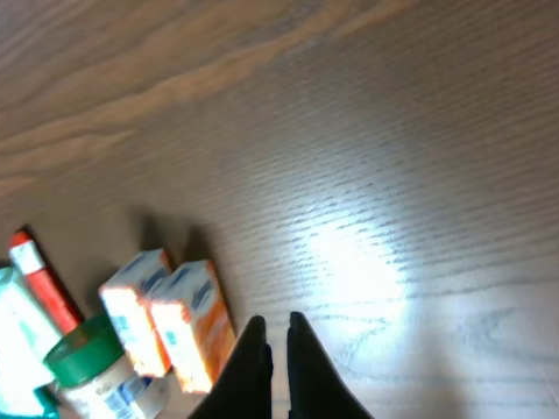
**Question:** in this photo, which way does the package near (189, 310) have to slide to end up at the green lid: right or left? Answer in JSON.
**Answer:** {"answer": "left"}

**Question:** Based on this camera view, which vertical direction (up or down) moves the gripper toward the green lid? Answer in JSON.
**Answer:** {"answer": "down"}

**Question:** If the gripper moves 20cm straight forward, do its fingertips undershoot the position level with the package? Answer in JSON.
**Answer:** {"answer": false}

